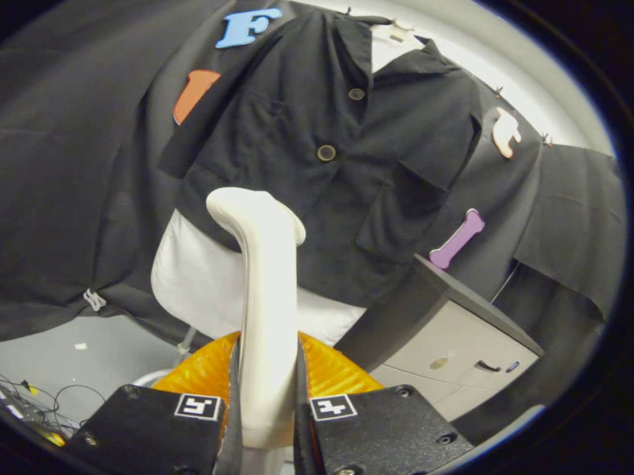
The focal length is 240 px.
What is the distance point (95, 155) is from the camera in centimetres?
53.4

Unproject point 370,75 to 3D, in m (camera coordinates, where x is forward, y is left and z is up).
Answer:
(0.286, -0.099, 0.284)

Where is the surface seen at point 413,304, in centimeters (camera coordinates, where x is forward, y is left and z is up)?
(32.4, -14.5, -10.9)

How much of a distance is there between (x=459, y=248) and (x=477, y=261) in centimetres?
13.0

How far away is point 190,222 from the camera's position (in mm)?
298

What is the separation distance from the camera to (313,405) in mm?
64

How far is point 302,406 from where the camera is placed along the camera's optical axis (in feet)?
0.219

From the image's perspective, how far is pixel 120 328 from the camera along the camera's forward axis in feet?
3.039

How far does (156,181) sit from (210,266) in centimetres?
74.1

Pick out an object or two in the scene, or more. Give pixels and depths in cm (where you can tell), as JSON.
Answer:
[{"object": "dark shirt", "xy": [341, 158], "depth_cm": 31.1}, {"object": "steamer handle", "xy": [265, 316]}]

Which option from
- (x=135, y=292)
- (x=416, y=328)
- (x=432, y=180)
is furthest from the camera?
(x=135, y=292)

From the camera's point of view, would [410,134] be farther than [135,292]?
No

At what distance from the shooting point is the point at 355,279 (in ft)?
1.154

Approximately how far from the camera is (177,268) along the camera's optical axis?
0.307 meters

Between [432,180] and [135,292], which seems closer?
[432,180]

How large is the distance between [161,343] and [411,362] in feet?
4.416

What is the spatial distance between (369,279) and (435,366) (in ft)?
0.735

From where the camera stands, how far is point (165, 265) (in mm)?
305
